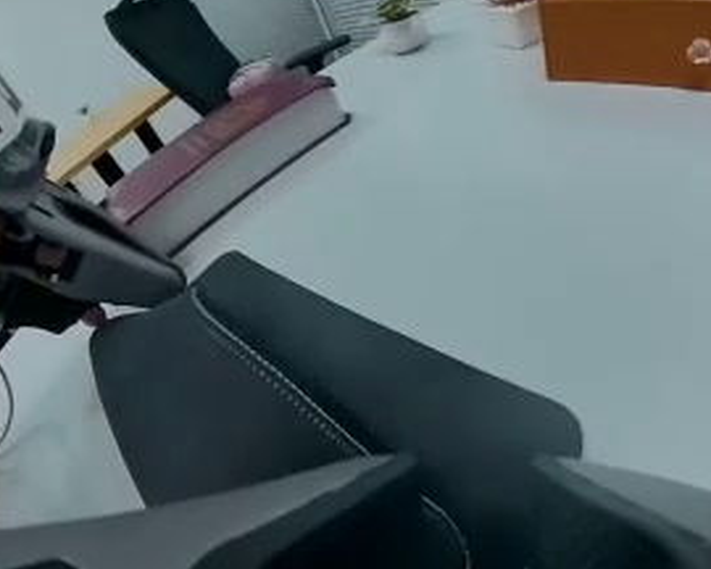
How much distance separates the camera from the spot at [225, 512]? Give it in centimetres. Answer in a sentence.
The depth of the spot at [225, 512] is 7.6 cm.
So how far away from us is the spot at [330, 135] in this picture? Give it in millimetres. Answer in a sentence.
Looking through the camera, the spot at [330, 135] is about 365 mm away.
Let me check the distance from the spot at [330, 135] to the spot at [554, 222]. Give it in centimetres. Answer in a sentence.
Between the spot at [330, 135] and the spot at [554, 222], the distance is 24.8 cm.
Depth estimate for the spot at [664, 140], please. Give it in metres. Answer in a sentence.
The camera sees the spot at [664, 140] at a depth of 0.180 m.
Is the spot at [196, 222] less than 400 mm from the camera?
Yes.
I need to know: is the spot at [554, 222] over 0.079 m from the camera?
Yes.
